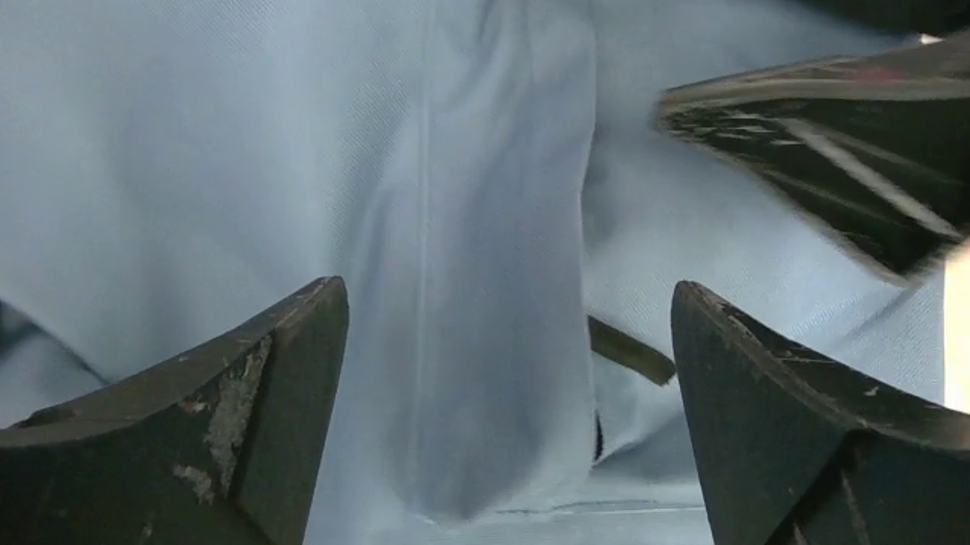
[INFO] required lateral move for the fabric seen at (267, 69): left
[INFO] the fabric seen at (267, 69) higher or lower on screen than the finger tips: higher
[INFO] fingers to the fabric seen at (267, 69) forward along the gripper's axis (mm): 104
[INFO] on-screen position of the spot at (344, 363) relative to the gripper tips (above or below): below
